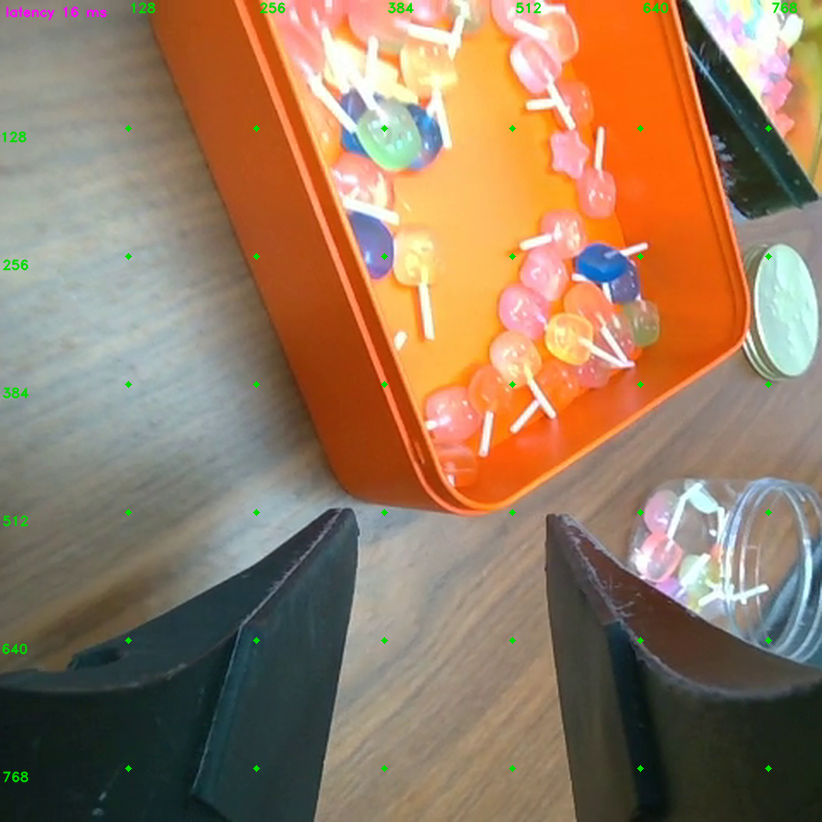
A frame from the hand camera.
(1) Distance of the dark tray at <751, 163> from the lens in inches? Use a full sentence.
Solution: The distance from the camera to the dark tray at <751, 163> is 13.3 inches.
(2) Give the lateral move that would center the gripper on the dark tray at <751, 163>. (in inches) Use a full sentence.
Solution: In the left-right direction, the dark tray at <751, 163> is displaced from the claw by 5.7 inches to the right.
